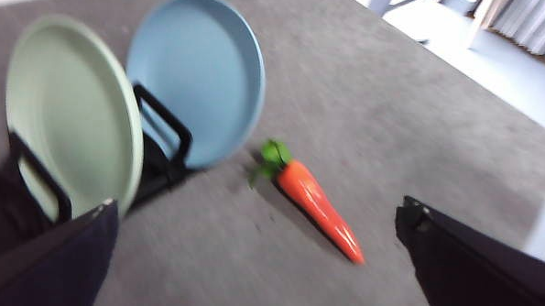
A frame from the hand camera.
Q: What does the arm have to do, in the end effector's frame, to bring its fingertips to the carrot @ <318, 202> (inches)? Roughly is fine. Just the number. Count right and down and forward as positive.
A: 3, 8, 13
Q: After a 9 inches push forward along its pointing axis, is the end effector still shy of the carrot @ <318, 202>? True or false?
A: true
